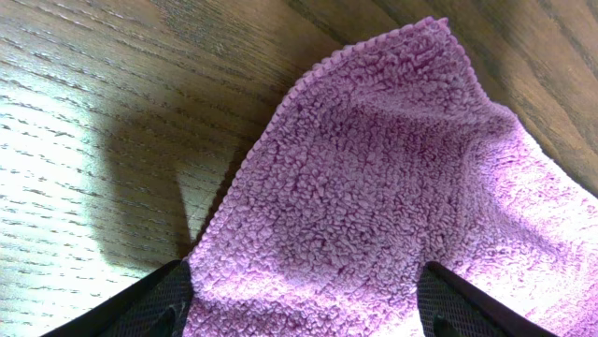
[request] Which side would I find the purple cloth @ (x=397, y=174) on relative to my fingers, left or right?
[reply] Right
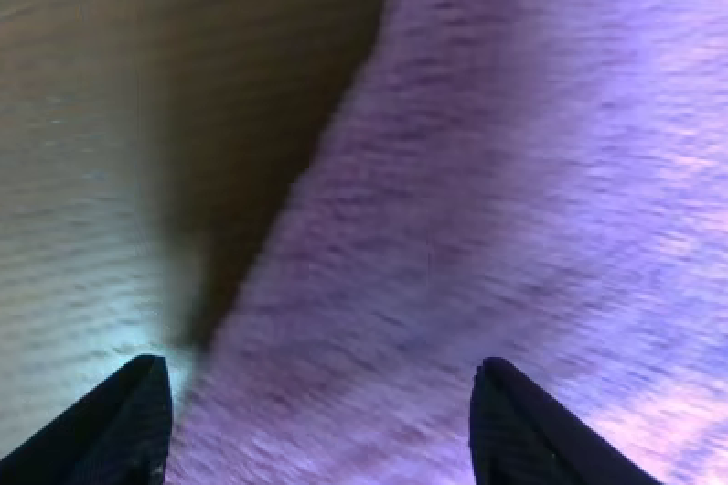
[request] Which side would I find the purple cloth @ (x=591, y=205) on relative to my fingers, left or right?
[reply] Right
